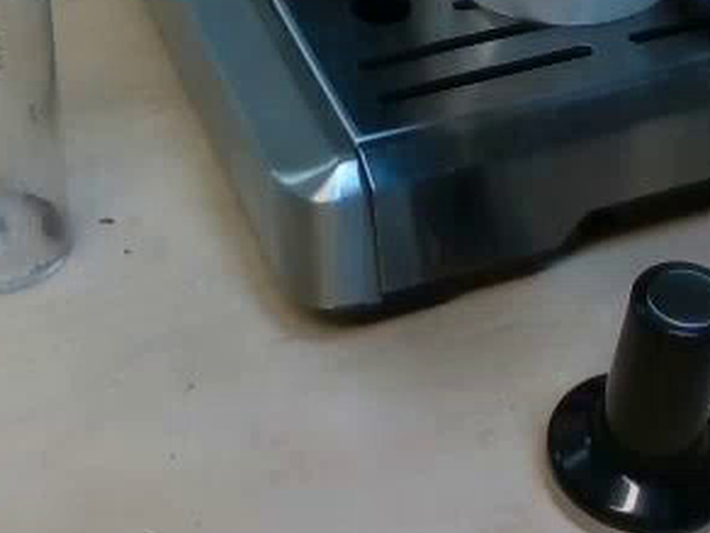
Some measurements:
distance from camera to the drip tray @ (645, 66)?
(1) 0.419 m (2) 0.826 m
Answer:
(1) 0.419 m
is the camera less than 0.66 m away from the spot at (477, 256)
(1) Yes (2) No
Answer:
(1) Yes
